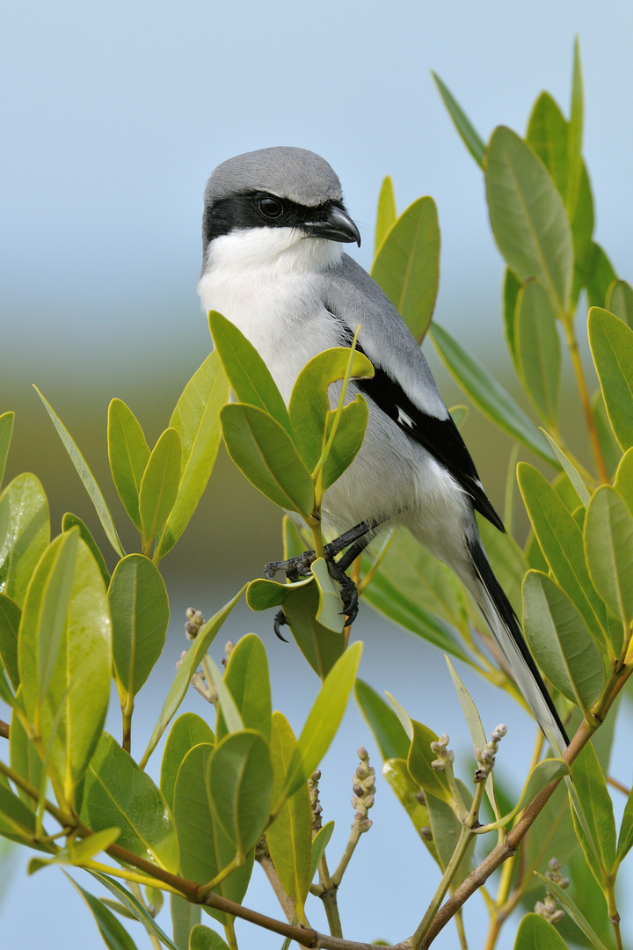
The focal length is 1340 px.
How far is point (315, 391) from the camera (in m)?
0.395
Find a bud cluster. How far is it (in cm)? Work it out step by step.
Pixel: (363, 791)
Edges: (361, 831), (363, 746)
Span in the image = √((363 - 361)² + (831 - 746)²) = 85 px
True span ≈ 2.7 cm
Distance from the camera = focal length × true span / span in the image = 1340 × 2.7 / 85 = 42.6 cm
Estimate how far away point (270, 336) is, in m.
0.595
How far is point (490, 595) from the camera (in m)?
0.622
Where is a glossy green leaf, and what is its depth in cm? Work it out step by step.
Pixel: (67, 656)
Edges: (63, 534), (69, 802)
Span in the image = √((69 - 63)² + (802 - 534)²) = 268 px
True span ≈ 7.1 cm
Distance from the camera = focal length × true span / span in the image = 1340 × 7.1 / 268 = 35.5 cm
